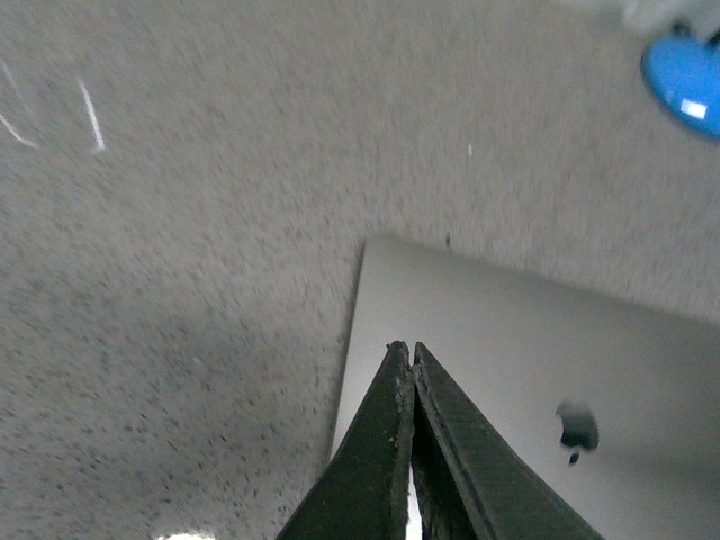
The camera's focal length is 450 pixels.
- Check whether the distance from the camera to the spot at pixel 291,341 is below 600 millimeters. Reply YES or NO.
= YES
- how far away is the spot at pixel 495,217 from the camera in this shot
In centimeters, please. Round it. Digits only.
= 35
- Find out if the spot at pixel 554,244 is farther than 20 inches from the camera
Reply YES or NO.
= NO
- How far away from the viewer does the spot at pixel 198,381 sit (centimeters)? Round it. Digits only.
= 24
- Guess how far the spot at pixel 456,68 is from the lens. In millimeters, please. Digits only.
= 409
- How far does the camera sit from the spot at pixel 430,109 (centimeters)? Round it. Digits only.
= 38
